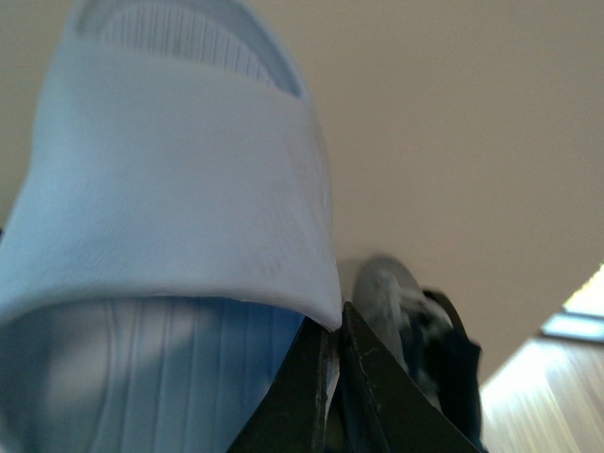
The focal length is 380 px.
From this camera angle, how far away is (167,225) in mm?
74

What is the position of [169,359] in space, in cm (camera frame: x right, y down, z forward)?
(-3.9, 3.7, 10.8)

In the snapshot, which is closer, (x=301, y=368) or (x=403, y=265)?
(x=301, y=368)

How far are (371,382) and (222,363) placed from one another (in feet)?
0.19

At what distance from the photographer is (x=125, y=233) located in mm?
71

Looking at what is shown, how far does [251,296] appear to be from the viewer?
0.08 meters

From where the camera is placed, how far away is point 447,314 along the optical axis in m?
0.36

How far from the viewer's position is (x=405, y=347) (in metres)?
0.30

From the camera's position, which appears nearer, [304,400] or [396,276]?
[304,400]

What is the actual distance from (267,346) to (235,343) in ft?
0.03

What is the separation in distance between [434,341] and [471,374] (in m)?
0.04

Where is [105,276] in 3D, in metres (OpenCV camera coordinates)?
(-0.034, 0.008, 0.065)

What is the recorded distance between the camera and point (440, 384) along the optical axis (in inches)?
12.83

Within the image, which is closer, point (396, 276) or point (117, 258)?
point (117, 258)

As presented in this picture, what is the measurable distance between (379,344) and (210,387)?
0.06 metres

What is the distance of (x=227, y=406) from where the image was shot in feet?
0.34

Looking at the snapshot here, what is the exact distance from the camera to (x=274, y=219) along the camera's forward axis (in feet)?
0.28
